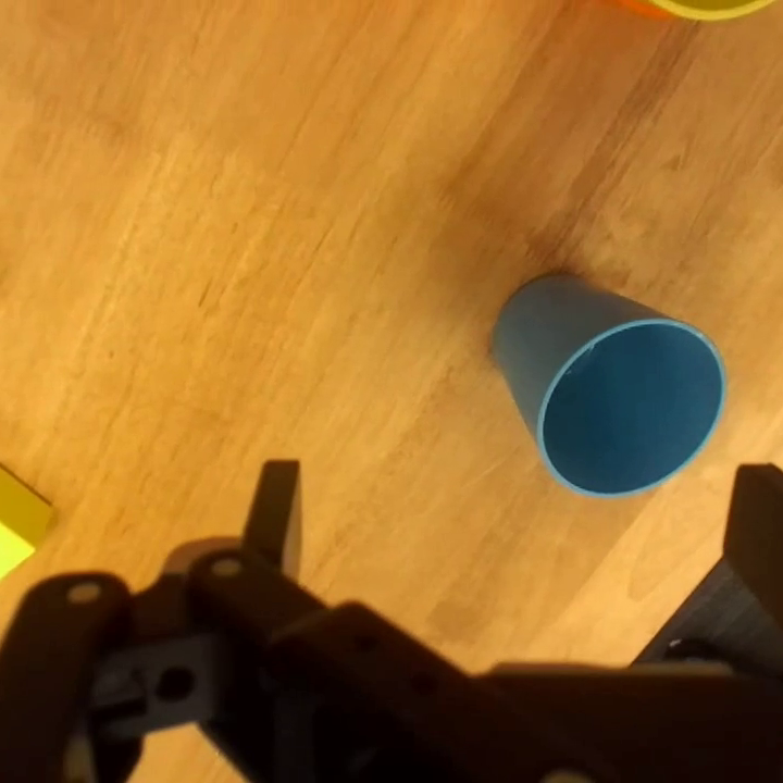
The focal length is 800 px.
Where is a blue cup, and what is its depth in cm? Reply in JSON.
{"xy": [612, 371], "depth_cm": 36.9}
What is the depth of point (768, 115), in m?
0.351
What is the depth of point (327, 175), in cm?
32.6
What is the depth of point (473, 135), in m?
0.330
